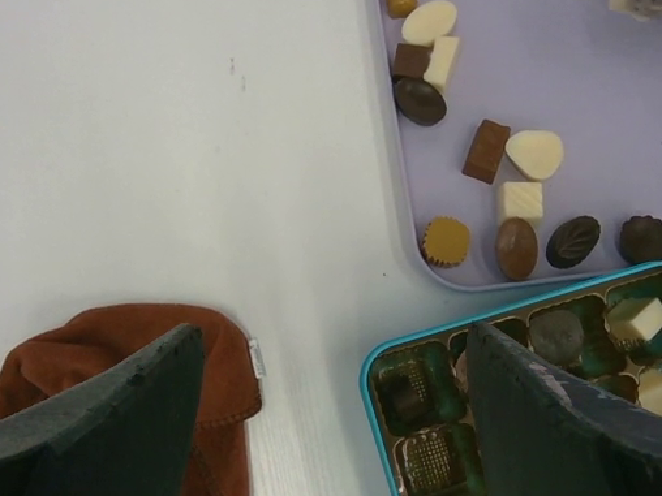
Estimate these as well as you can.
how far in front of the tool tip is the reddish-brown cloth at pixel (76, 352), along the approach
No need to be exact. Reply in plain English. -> Looks like 8 cm.
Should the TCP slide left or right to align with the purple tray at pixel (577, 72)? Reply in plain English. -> From what I can see, right.
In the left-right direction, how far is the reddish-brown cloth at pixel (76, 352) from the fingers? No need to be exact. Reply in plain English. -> Probably 15 cm to the left.
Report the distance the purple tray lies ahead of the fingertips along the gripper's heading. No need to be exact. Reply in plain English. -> 25 cm along the approach axis.
